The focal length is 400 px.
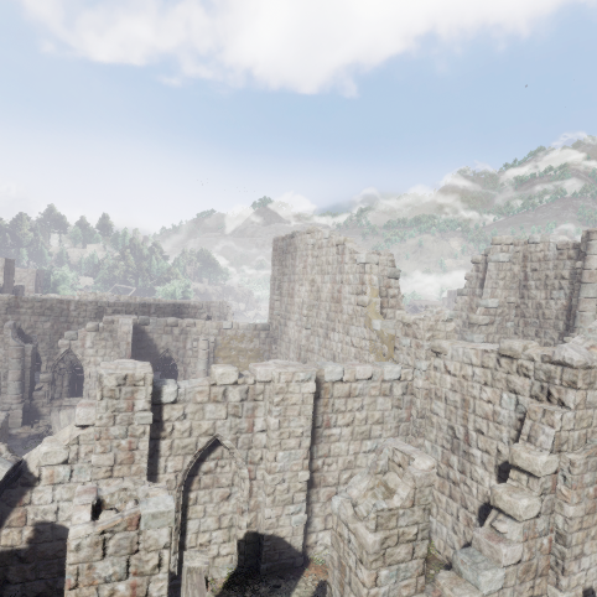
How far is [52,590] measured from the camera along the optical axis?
9.48m

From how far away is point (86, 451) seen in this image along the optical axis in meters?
9.66

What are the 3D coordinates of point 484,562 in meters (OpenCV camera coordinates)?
(4.05, 5.79, 8.78)

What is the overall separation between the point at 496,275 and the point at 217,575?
61.2 feet

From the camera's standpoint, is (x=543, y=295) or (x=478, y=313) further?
(x=478, y=313)

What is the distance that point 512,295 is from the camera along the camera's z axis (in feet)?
70.2

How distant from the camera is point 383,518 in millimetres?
6886

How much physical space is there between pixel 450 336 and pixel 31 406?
21.7 meters

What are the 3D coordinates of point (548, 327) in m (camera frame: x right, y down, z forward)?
(12.07, 1.45, 19.84)

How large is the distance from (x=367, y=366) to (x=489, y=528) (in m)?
5.33

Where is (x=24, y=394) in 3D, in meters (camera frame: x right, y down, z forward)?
(-14.92, 5.24, 20.74)

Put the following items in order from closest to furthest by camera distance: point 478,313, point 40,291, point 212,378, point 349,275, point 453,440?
point 212,378, point 453,440, point 349,275, point 478,313, point 40,291

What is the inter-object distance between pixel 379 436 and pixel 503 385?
4.29 metres

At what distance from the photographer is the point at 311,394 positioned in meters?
11.8

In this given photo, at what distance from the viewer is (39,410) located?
21.3 metres

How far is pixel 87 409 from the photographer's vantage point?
9614mm

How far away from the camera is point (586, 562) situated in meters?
9.39

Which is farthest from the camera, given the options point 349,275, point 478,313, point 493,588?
point 478,313

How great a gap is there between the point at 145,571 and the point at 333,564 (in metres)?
4.05

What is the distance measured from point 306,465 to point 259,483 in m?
1.50

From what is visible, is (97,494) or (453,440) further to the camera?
(453,440)

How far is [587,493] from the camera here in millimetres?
9261

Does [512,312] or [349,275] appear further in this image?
[512,312]
